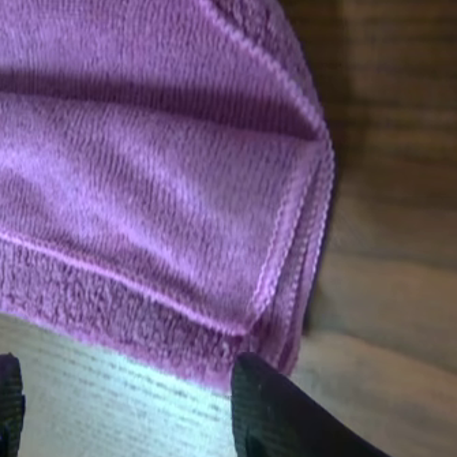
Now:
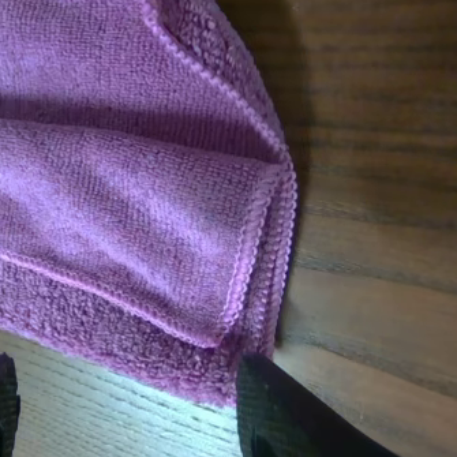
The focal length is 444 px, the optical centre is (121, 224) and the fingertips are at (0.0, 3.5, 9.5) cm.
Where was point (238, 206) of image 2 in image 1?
[276, 186]
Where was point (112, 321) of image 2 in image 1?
[132, 307]
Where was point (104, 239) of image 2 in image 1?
[126, 221]
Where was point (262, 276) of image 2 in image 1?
[294, 260]
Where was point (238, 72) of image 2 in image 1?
[279, 43]
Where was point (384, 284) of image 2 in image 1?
[419, 269]
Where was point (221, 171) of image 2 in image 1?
[258, 148]
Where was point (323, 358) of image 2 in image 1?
[353, 346]
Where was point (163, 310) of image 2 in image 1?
[188, 296]
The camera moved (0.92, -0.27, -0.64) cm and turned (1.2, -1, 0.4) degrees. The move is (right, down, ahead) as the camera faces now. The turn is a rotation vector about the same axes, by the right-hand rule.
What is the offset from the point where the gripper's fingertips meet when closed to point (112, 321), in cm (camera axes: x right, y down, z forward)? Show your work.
Same point in image 1: (132, 307)
Lens distortion: small
Without the rotation = (132, 307) rotated by (-1.2, 1, -0.4) degrees = (140, 317)
Parallax in x = 140 − 112 = 28 px
Pixels from centre = 140 − 121 = 19 px
Depth = (focal length × move right − pixels from centre × move ahead) / parallax = (444 × 0.92 − 19 × (-0.64)) / 28 = (408.48 − (-12.16)) / 28 = 420.64 / 28 = 15.0 cm
Right of the camera = (x − centre x) × depth / focal length = (112 − 121) × 15.0 / 444 = -0.3 cm
Down from the camera = (y − centre y) × depth / focal length = (321 − 224) × 15.0 / 444 = 3.3 cm
From the fingertips = (right, down, depth) − fingertips = (-0.3, 3.3, 15.0) − (0.0, 3.5, 9.5) = (-0.3, -0.2, 5.5) cm
Between the fingers? no
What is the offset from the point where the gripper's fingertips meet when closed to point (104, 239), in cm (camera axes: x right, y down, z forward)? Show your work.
Same point in image 1: (126, 221)
Lens distortion: small
Without the rotation = (126, 221) rotated by (-1.2, 1, -0.4) degrees = (134, 230)
Parallax in x = 134 − 104 = 30 px
Pixels from centre = 134 − 121 = 13 px
Depth = (focal length × move right − pixels from centre × move ahead) / parallax = (444 × 0.92 − 13 × (-0.64)) / 30 = (408.48 − (-8.32)) / 30 = 416.8 / 30 = 13.9 cm
Right of the camera = (x − centre x) × depth / focal length = (104 − 121) × 13.9 / 444 = -0.5 cm
Down from the camera = (y − centre y) × depth / focal length = (239 − 224) × 13.9 / 444 = 0.5 cm
From the fingertips = (right, down, depth) − fingertips = (-0.5, 0.5, 13.9) − (0.0, 3.5, 9.5) = (-0.5, -3.0, 4.4) cm
Between the fingers? no
